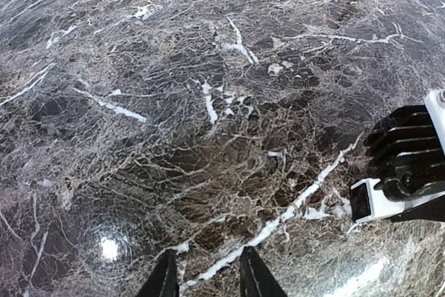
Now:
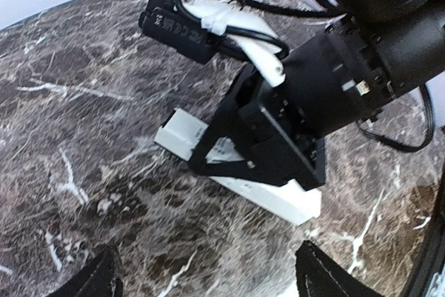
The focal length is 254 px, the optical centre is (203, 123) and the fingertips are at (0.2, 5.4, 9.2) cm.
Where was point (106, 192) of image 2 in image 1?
[278, 58]
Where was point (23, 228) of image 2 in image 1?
[174, 76]
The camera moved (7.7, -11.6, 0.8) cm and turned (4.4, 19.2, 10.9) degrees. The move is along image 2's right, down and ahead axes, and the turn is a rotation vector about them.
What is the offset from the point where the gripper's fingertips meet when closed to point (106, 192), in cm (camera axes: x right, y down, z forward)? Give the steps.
Match in image 1: (278, 58)
Lens distortion: too large to triangulate
Estimated depth ~ 23.4 cm
Right of the camera ~ -9.7 cm
Down from the camera ~ 6.9 cm
From the fingertips = (right, down, depth) - fingertips = (-9.7, 6.9, 23.4) - (0.2, 5.4, 9.2) = (-9.9, 1.5, 14.2) cm
If I closed now, would that point be between the fingertips? no
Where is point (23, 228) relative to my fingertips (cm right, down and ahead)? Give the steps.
Match in image 1: (174, 76)
Lens distortion: too large to triangulate
Estimated depth ~ 19.3 cm
Right of the camera ~ -17.9 cm
Down from the camera ~ 10.4 cm
From the fingertips = (right, down, depth) - fingertips = (-17.9, 10.4, 19.3) - (0.2, 5.4, 9.2) = (-18.1, 5.0, 10.1) cm
If I closed now, would that point be between the fingertips? no
